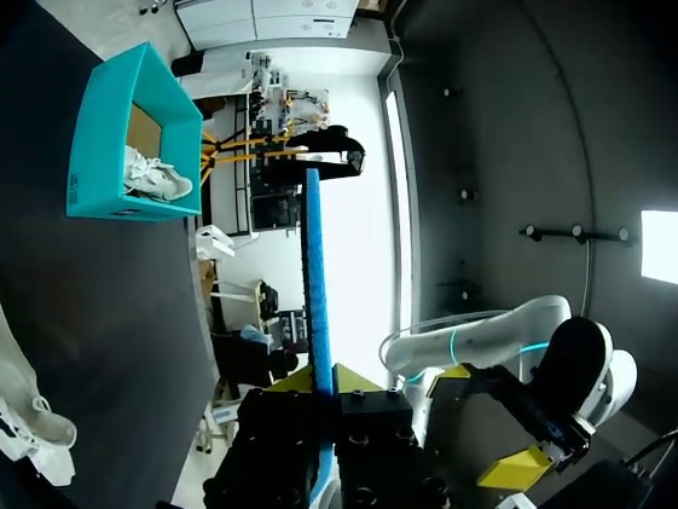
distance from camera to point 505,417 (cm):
210
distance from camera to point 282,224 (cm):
271
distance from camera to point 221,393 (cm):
265
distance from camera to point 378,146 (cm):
328
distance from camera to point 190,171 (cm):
59
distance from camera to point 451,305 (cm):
322
